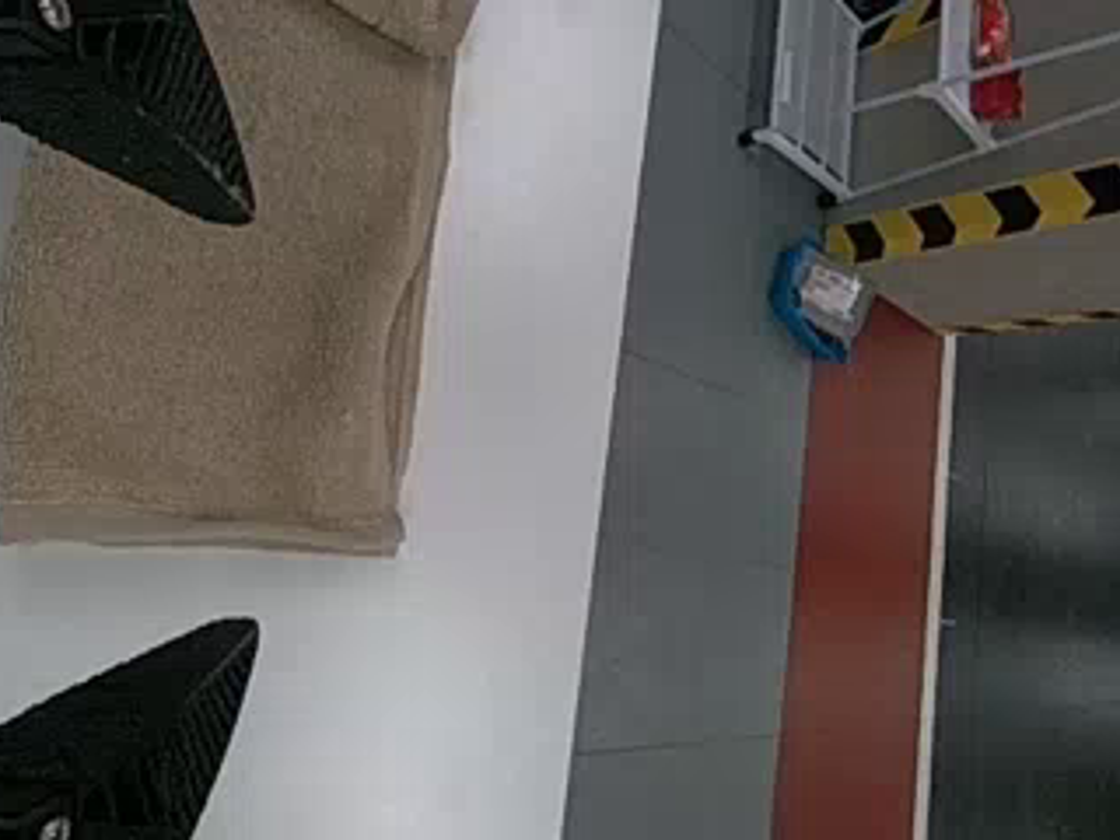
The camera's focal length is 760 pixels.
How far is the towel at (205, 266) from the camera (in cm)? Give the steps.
Physical span ≈ 16.6 cm
Edge pixels: (13, 240), (425, 296)
Apparent span = √((425 - 13)² + (296 - 240)²) = 416 px
Distance = focal length · physical span / apparent span = 760 · 16.6 / 416 = 30.3 cm
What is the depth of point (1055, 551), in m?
3.439
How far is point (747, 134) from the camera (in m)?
1.933
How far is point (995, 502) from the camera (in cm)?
297.6
